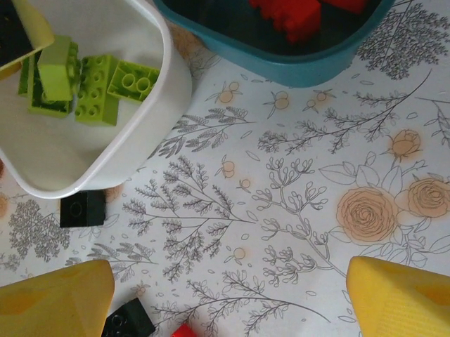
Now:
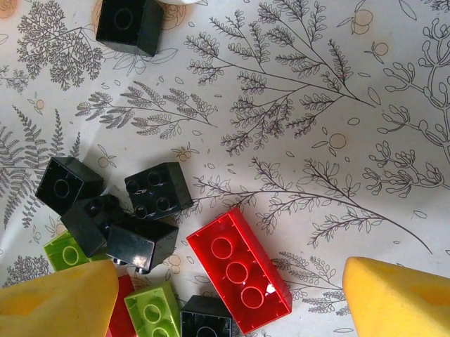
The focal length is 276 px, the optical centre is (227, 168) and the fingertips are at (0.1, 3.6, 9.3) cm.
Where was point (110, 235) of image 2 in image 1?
out of view
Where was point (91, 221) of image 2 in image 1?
out of view
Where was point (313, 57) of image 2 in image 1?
[206, 199]
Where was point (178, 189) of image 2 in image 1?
[138, 323]
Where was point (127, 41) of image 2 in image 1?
[80, 224]
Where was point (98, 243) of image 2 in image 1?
out of view
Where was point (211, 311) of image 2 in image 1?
out of view
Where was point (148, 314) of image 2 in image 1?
out of view
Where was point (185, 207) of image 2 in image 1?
[150, 333]
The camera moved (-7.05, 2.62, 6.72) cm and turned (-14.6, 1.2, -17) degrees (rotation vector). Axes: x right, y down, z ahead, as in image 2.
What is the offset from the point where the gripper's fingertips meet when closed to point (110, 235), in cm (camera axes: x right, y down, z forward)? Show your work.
Match in image 1: out of view, so can't triangulate
Depth ≈ 16.4 cm
Right of the camera = (x - centre x) × depth / focal length = (110 - 227) × 16.4 / 276 = -7.0 cm
Down from the camera = (y - centre y) × depth / focal length = (235 - 168) × 16.4 / 276 = 4.0 cm
From the fingertips = (right, down, depth) - fingertips = (-7.0, 4.0, 16.4) - (0.1, 3.6, 9.3) = (-7.1, 0.4, 7.1) cm
Between the fingers? no
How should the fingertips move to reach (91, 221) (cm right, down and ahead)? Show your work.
Match in image 1: out of view, so can't triangulate
Depth ≈ 16.7 cm
Right of the camera = (x - centre x) × depth / focal length = (91 - 227) × 16.7 / 276 = -8.2 cm
Down from the camera = (y - centre y) × depth / focal length = (221 - 168) × 16.7 / 276 = 3.2 cm
From the fingertips = (right, down, depth) - fingertips = (-8.2, 3.2, 16.7) - (0.1, 3.6, 9.3) = (-8.3, -0.4, 7.4) cm
Between the fingers? no
